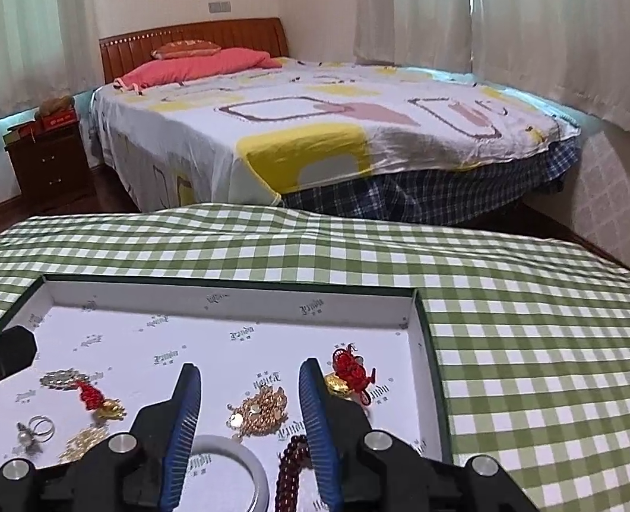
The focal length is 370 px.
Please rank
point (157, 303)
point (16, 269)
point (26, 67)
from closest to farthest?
point (157, 303), point (16, 269), point (26, 67)

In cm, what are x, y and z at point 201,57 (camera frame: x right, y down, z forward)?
(-60.4, -117.3, 182.8)

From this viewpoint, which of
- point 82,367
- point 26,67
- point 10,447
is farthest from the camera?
point 26,67

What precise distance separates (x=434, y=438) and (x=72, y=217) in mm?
602

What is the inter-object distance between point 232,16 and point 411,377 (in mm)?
2813

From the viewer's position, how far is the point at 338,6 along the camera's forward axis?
196.5 cm

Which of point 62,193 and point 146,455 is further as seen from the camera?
point 62,193

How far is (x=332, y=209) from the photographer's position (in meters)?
0.570

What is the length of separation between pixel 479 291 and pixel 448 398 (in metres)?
0.126

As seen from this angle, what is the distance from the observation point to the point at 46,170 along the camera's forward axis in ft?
5.262

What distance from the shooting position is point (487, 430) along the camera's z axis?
19.6 centimetres

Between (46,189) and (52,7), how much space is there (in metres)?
1.210

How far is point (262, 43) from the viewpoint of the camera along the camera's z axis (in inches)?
94.96

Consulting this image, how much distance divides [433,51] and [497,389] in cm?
174.9

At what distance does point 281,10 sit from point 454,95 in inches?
79.56

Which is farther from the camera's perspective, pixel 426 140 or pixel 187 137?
pixel 426 140

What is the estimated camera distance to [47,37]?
4.848 feet

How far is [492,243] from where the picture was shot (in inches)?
16.46

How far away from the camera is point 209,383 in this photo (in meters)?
0.224

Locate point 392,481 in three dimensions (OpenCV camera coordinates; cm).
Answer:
(1.8, 4.6, 6.4)

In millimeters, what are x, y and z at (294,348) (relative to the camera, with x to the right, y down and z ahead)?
(-14, 65, 253)

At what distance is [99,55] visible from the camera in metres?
1.714

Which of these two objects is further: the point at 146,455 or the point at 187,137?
the point at 187,137
